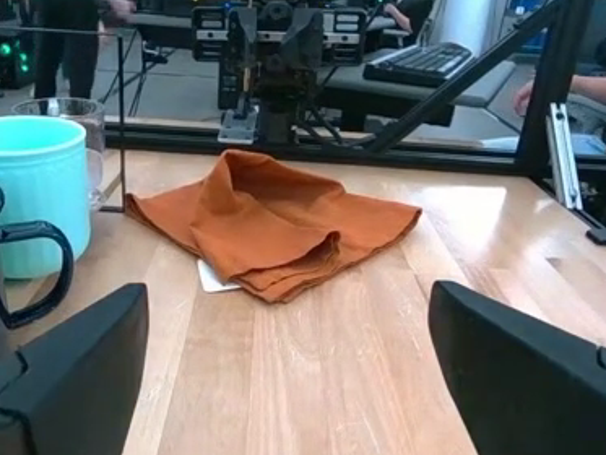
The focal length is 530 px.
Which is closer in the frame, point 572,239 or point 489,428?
point 489,428

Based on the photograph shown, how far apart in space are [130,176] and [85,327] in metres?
0.60

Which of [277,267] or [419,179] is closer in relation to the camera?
[277,267]

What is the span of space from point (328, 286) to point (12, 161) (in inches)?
10.58

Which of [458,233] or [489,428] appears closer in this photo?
[489,428]

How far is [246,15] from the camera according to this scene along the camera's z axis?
53.1 cm

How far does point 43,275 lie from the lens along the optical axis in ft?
1.07

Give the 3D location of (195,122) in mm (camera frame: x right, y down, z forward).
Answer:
(-178, -173, 853)

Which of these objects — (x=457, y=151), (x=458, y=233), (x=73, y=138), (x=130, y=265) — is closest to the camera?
(x=73, y=138)

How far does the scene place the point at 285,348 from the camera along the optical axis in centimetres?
37.2

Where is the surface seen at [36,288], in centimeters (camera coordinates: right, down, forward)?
(-17.9, 4.1, 33.7)

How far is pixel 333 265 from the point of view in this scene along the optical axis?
0.47m

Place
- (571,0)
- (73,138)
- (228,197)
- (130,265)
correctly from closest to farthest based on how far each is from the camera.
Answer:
(73,138)
(130,265)
(228,197)
(571,0)

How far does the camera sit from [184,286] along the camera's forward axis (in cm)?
42.7

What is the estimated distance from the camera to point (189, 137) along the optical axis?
774 mm

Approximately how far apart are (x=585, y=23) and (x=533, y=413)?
74.9 cm

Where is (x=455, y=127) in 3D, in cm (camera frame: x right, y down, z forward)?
(26.2, -17.4, 94.5)

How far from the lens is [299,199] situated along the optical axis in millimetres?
601

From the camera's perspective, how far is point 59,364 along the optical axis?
0.07 meters

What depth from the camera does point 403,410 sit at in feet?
1.09

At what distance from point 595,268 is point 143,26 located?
1.03 metres

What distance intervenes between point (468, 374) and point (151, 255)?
1.330 feet

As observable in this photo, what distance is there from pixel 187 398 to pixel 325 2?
17.95 inches
